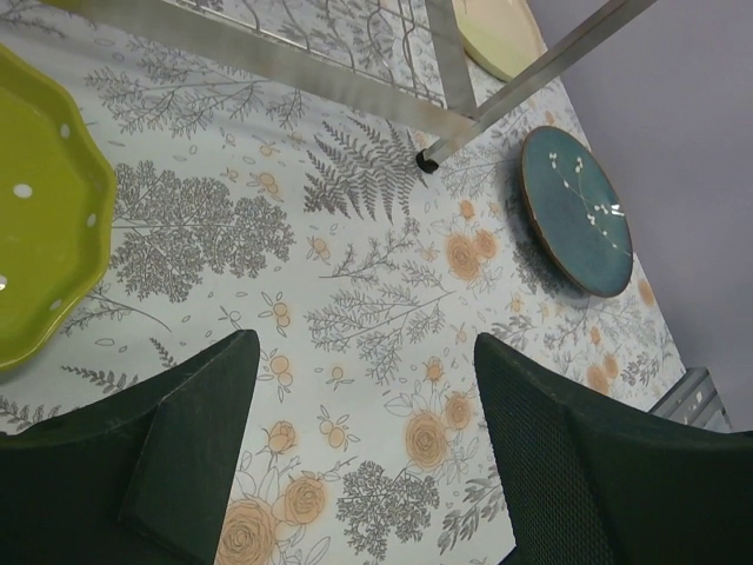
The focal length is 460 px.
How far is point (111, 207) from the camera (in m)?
0.240
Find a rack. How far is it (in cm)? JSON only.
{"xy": [388, 58], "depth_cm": 45.7}
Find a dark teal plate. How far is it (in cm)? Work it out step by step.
Pixel: (573, 206)
Edges: (533, 132), (619, 294)
Size in pixels = √((619 − 533)² + (294 − 132)²) = 183 px
Real size ≈ 21.3 cm
Depth = focal length × real size ÷ size in pixels = 460 × 21.3 ÷ 183 = 53.5 cm
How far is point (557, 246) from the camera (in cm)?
51.3
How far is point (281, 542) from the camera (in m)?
0.262
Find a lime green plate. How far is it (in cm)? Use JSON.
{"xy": [55, 175], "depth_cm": 24.0}
